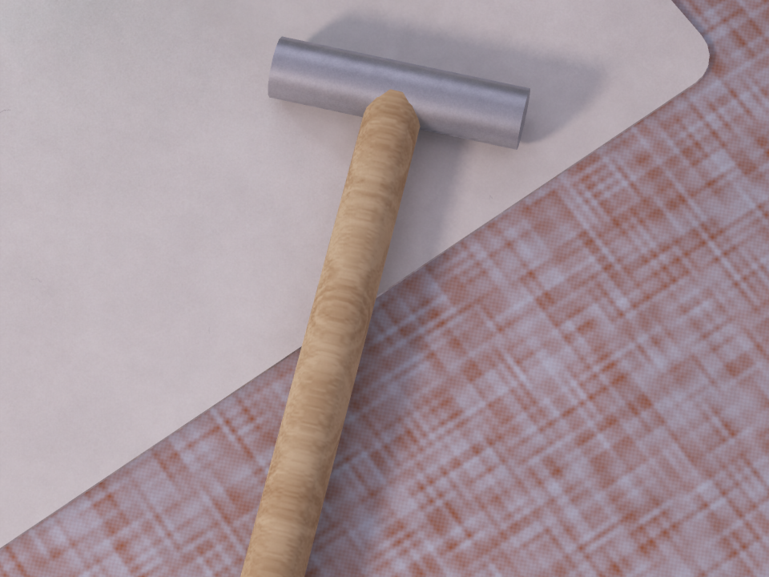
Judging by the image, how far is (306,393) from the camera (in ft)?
3.594

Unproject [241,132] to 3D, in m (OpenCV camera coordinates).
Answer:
(-0.062, -0.068, 1.168)

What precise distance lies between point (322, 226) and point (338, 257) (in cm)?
3.5

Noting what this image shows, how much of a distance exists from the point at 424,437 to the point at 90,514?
0.464 feet

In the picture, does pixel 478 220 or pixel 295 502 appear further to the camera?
pixel 478 220

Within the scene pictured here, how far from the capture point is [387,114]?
1142 millimetres

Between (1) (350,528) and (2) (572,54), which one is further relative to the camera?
(2) (572,54)

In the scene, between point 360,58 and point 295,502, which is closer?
point 295,502

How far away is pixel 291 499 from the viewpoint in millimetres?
1078

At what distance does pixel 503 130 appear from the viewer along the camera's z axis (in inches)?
45.05

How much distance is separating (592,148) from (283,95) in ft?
0.445

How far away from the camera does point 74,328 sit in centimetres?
113.3

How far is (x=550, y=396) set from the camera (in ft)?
3.684

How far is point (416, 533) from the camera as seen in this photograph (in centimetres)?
110.1

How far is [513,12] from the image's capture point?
3.901 ft

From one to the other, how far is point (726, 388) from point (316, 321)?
0.570 ft

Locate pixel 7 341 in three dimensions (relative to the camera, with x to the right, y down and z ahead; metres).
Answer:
(-0.159, 0.022, 1.131)
